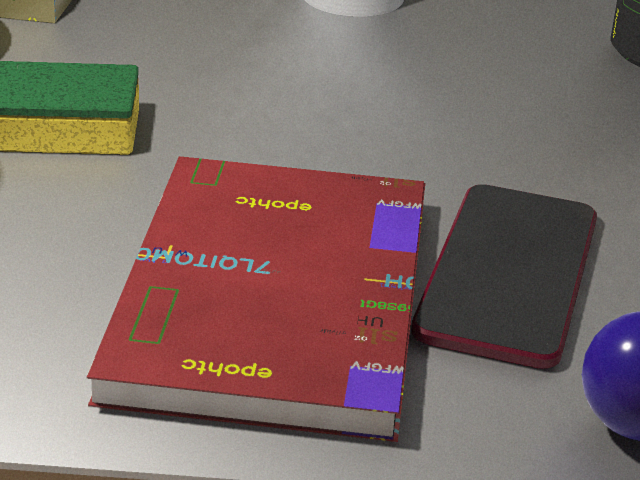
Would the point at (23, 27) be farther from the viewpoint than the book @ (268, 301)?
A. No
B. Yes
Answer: B
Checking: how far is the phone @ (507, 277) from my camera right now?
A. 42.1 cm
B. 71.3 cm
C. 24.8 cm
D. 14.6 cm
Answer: B
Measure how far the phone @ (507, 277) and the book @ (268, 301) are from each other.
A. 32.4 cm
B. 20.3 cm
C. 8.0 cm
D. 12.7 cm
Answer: D
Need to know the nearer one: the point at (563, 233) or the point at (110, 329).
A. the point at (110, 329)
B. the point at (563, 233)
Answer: A
